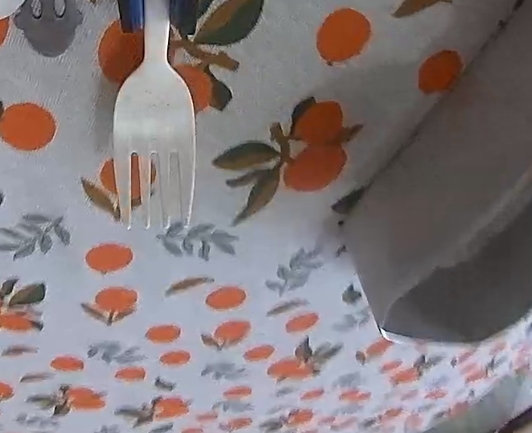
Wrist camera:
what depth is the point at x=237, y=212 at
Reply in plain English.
Somewhere near 8.5 inches.
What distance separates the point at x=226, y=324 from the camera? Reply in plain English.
The depth is 11.2 inches.
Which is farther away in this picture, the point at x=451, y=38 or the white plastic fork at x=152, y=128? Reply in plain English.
The point at x=451, y=38 is deeper.
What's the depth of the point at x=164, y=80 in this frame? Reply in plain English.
Close to 5.3 inches.
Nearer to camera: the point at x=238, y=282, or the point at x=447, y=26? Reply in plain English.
The nearer one is the point at x=447, y=26.
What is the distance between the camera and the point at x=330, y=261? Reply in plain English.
10.3 inches from the camera.
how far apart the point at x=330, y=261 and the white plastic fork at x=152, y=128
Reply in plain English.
Estimated: 5.6 inches.
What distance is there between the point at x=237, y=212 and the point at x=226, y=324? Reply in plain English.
Just about 3.7 inches.
